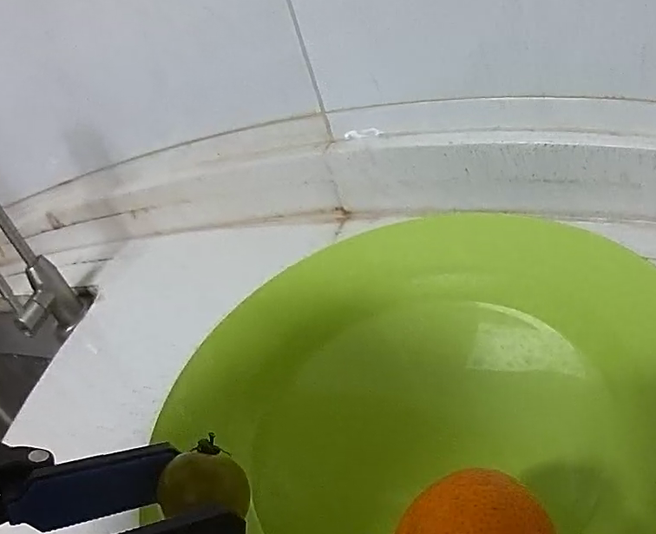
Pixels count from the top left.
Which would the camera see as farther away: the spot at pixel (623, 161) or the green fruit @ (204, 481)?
The spot at pixel (623, 161) is further away.

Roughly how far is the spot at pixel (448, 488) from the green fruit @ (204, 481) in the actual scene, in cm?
Best guess: 7.2cm.

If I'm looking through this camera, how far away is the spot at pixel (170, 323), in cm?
Depth: 30.5cm.

